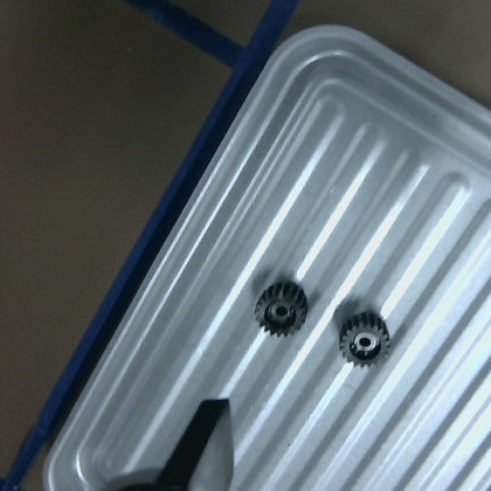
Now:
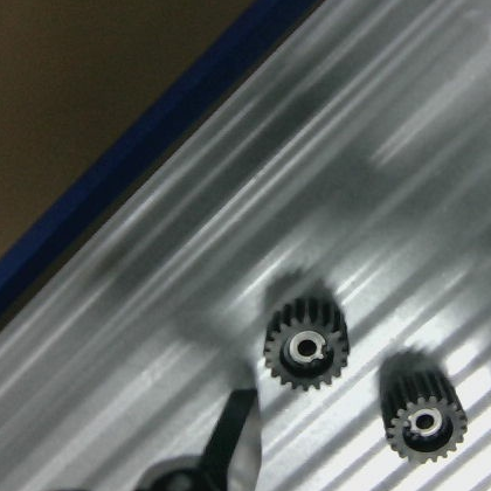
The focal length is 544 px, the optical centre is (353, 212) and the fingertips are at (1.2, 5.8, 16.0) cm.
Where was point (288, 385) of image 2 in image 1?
[274, 334]
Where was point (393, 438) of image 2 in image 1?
[343, 350]
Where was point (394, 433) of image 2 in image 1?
[344, 346]
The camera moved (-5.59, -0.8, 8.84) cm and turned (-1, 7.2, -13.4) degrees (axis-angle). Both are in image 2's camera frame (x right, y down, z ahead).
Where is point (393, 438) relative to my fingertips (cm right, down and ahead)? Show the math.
In image 1: (343, 350)
Lens distortion: small
With the camera's turn undone = (343, 350) rotated by (1, -7.2, 13.4) degrees = (244, 328)
Parallax in x = 244 - 393 = -149 px
Pixels from centre = 244 - 353 = -109 px
Depth = (focal length × move right - pixels from centre × move ahead) / parallax = (544 × (-5.59) - (-109) × 8.84) / (-149) = (-3040.96 - (-963.56)) / (-149) = -2077.4 / (-149) = 13.9 cm
Right of the camera = (x - centre x) × depth / focal length = (393 - 353) × 13.9 / 544 = 1.0 cm
Down from the camera = (y - centre y) × depth / focal length = (438 - 212) × 13.9 / 544 = 5.8 cm
From the fingertips = (right, down, depth) - fingertips = (1.0, 5.8, 13.9) - (1.2, 5.8, 16.0) = (-0.2, 0.0, -2.1) cm
Between the fingers? yes
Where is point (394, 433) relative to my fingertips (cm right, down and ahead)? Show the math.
In image 1: (344, 346)
Lens distortion: small
With the camera's turn undone = (344, 346) rotated by (1, -7.2, 13.4) degrees = (246, 324)
Parallax in x = 246 - 394 = -148 px
Pixels from centre = 246 - 353 = -107 px
Depth = (focal length × move right - pixels from centre × move ahead) / parallax = (544 × (-5.59) - (-107) × 8.84) / (-148) = (-3040.96 - (-945.88)) / (-148) = -2095.08 / (-148) = 14.2 cm
Right of the camera = (x - centre x) × depth / focal length = (394 - 353) × 14.2 / 544 = 1.1 cm
Down from the camera = (y - centre y) × depth / focal length = (433 - 212) × 14.2 / 544 = 5.8 cm
From the fingertips = (right, down, depth) - fingertips = (1.1, 5.8, 14.2) - (1.2, 5.8, 16.0) = (-0.1, 0.0, -1.8) cm
Between the fingers? yes
